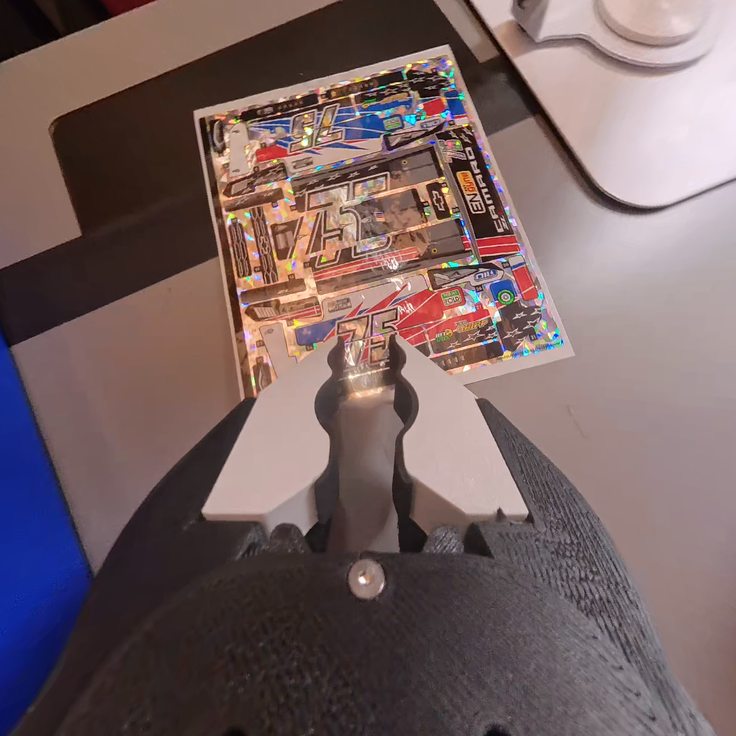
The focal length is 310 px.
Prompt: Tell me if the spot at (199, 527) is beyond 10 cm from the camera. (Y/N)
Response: N.

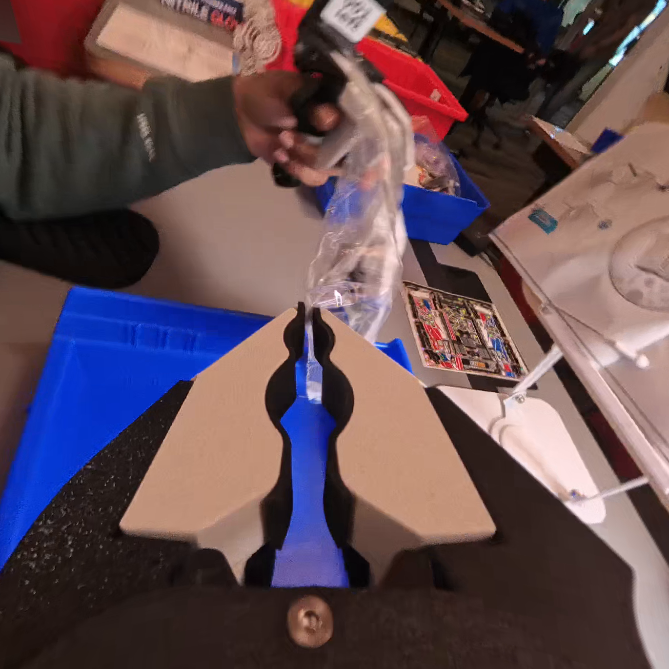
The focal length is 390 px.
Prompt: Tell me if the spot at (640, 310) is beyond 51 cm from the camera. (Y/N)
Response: N.

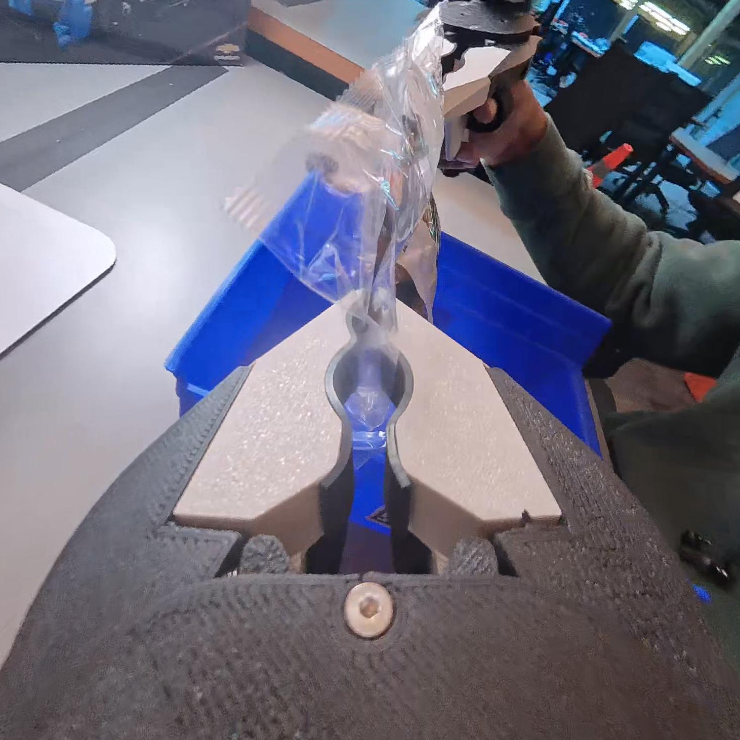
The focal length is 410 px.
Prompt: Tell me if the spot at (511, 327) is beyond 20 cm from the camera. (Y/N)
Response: Y.

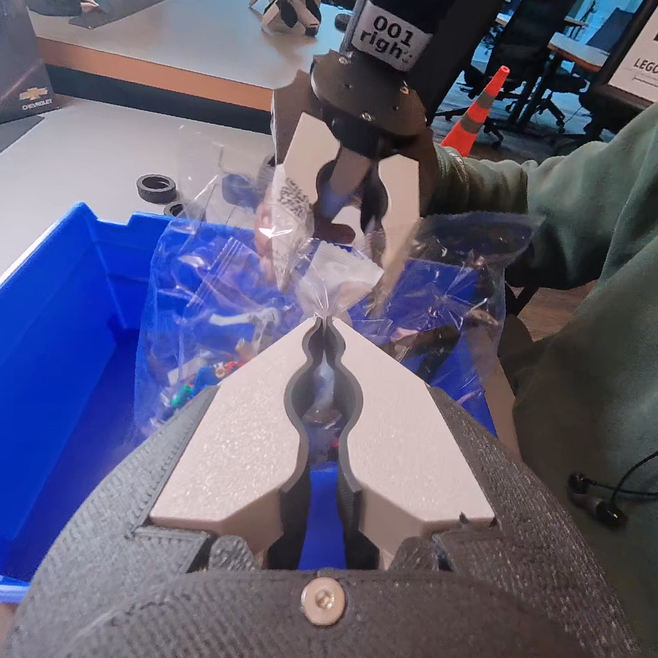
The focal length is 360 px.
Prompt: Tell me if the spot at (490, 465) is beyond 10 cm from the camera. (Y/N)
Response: N.

